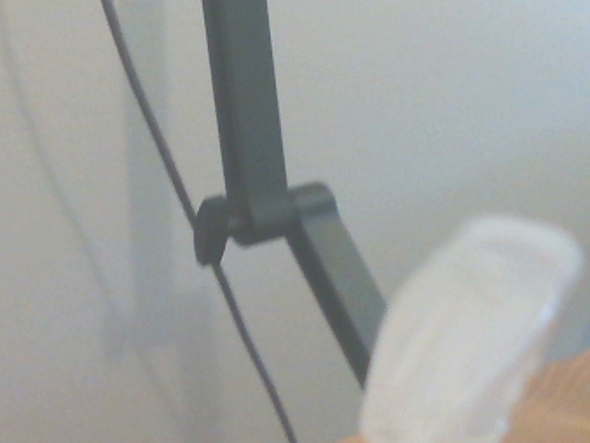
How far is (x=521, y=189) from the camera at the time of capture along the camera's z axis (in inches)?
32.75

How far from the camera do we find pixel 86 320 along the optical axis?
2.183 feet

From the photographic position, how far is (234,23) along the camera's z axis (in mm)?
457

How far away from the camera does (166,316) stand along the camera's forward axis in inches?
27.54

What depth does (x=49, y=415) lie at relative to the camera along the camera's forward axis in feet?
2.220

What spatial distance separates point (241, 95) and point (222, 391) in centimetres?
33.2

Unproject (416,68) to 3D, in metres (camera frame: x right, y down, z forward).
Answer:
(0.083, -0.105, 0.728)

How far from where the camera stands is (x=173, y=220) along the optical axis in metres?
0.675

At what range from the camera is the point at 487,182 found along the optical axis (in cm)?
81.0

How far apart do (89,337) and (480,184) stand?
0.319 m

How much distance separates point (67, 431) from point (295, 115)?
25.6 cm

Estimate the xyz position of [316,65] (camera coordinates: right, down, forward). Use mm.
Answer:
(14, -101, 681)

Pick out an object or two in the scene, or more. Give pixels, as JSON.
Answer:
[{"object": "blurred white pump nozzle", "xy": [466, 333]}]

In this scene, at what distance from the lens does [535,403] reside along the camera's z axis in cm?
42.3

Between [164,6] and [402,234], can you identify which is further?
[402,234]

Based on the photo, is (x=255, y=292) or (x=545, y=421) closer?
(x=545, y=421)

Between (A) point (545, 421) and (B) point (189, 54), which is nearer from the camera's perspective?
(A) point (545, 421)

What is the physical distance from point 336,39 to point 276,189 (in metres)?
0.212
